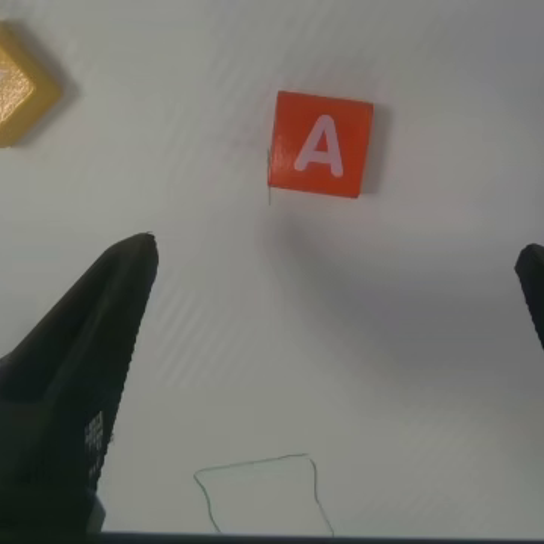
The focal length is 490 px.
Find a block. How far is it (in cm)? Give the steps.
Position in the image: (322, 145)
Opposite edges: (314, 192), (326, 97)
Apparent size = √((326 - 314)² + (192 - 97)²) = 96 px
True size ≈ 2.9 cm
Distance = focal length · true size / apparent size = 490 · 2.9 / 96 = 14.8 cm
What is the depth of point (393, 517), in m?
0.206
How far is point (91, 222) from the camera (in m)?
0.179
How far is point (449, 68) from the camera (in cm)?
16.0
